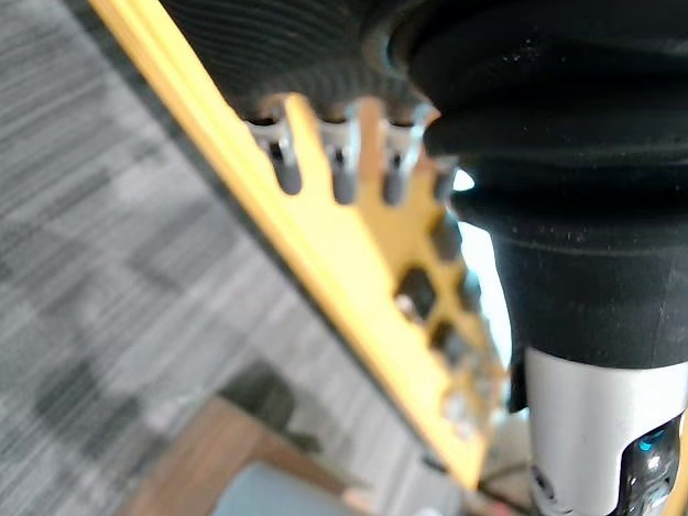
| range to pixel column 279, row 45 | 7.5 cm |
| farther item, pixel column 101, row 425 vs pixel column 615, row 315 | pixel column 101, row 425 |
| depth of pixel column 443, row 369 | 82.2 cm |
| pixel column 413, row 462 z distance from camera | 113.1 cm |
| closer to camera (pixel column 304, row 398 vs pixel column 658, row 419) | pixel column 658, row 419 |
